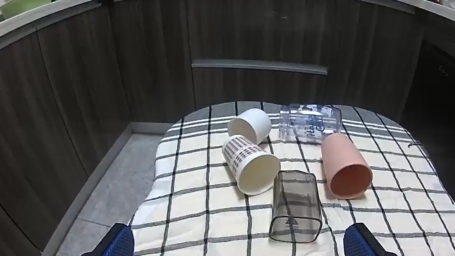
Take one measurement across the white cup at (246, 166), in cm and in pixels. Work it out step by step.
Physical size ≈ 6.2 cm
Opposite edges: (237, 182), (258, 147)
Size in pixels = sqrt((258 - 237)^2 + (182 - 147)^2) = 41 px
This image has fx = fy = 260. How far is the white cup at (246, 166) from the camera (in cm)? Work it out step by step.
Distance from the camera = focal length * physical size / size in pixels = 260 * 6.2 / 41 = 39.3 cm
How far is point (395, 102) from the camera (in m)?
1.031
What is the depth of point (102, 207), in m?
0.987
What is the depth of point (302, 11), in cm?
86.9
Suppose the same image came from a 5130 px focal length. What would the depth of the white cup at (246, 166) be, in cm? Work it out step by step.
Distance from the camera = focal length * physical size / size in pixels = 5130 * 6.2 / 41 = 775.8 cm
